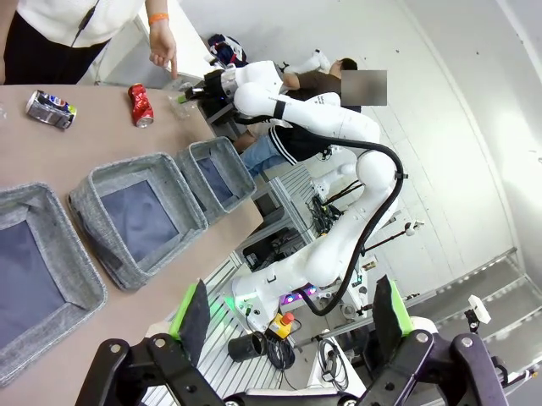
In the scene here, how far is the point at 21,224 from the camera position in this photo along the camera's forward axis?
1.252 ft

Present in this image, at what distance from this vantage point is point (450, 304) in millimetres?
3145

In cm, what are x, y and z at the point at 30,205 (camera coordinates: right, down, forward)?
(-40.2, -0.2, 39.5)

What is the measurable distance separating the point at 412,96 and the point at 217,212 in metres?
2.95

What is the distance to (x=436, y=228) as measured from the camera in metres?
3.27

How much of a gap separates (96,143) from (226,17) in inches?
88.67

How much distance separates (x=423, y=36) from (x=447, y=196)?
1.81 m

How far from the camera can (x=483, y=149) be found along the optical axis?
281.5 cm

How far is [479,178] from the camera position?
2.94 meters

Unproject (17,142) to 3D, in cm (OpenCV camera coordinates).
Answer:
(-48.7, -12.3, 42.6)

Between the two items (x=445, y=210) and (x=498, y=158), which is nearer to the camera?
(x=498, y=158)

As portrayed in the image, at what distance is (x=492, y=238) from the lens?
3.05 metres

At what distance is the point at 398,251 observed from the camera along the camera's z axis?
3.50 m

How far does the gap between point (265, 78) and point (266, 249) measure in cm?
179.8

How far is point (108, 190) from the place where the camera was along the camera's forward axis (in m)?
0.59

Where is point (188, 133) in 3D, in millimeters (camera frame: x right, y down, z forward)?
(-296, -255, 1013)

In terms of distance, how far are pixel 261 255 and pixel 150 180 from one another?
5.737ft

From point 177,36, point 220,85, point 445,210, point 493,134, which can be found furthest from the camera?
point 445,210

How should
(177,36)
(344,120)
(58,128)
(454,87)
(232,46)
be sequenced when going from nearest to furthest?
(58,128) < (344,120) < (177,36) < (232,46) < (454,87)

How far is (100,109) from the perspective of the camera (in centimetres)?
67.3

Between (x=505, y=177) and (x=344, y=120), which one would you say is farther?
(x=505, y=177)

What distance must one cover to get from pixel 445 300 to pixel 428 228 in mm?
938

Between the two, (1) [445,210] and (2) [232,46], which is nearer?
(2) [232,46]
